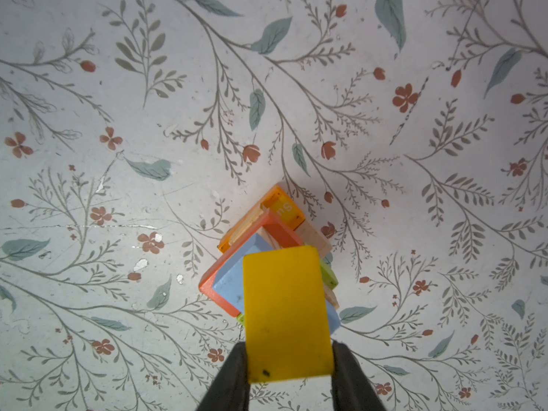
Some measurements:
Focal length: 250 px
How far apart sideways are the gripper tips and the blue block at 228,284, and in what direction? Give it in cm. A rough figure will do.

Left: 3 cm.

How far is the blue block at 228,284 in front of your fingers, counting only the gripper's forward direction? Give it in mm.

25 mm.

